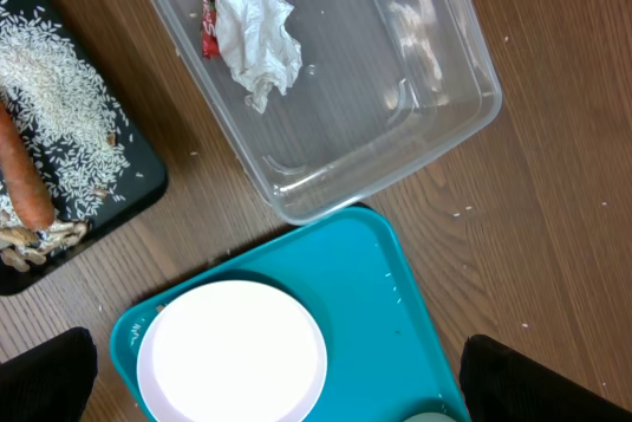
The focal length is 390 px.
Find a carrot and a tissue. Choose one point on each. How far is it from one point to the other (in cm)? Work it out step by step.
Carrot: at (27, 190), depth ≈ 31.8 cm
Tissue: at (259, 47), depth ≈ 29.8 cm
Gap across the image ≈ 22.4 cm
Depth gap = 31.8 - 29.8 = 2.0 cm
Straight-line distance = √(gap across the image² + depth gap²) = √(22.4² + 2.0²) = 22.5 cm
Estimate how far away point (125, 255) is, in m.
0.37
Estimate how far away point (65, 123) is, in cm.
33.3
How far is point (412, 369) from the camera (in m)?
0.43
